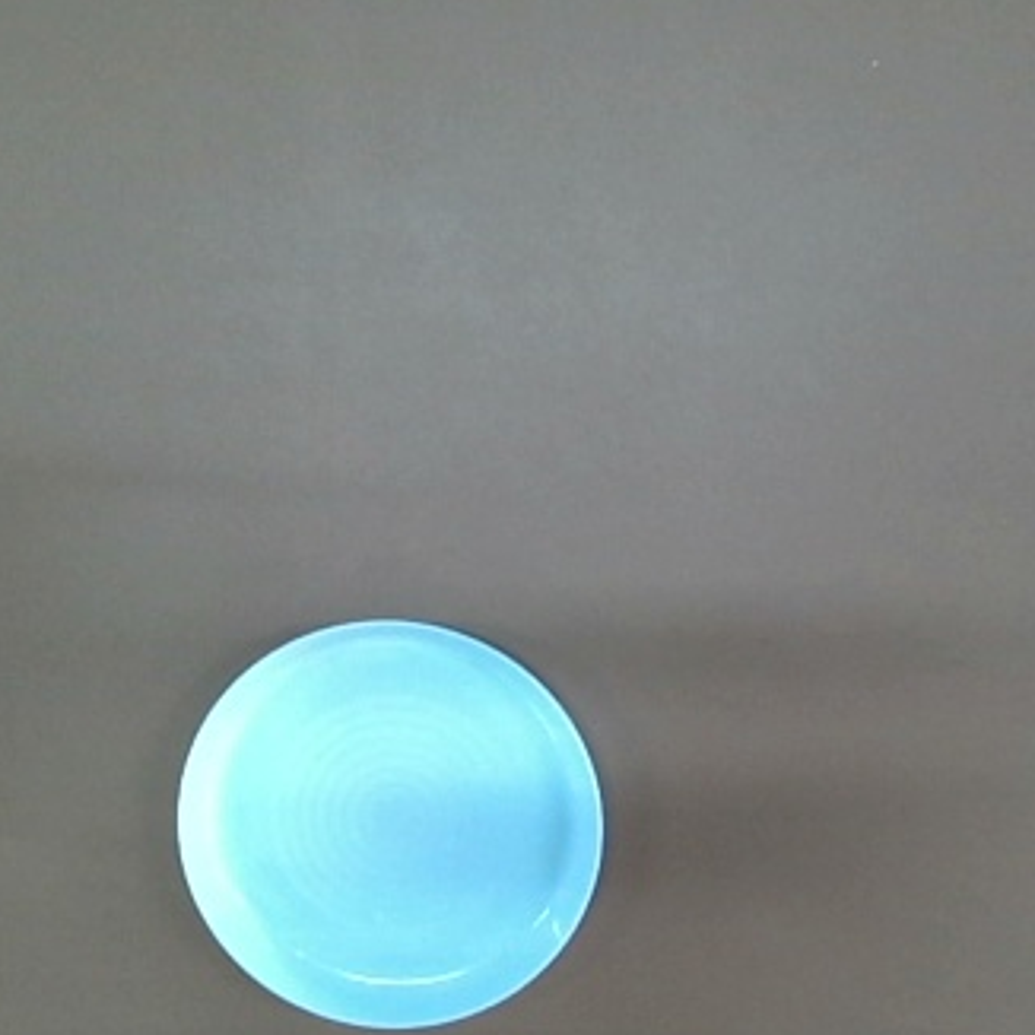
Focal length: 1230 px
> Could you tell me whether the pale blue plate at (392,814) would fit into a gap 0.3 m wide? Reply YES or NO.
YES.
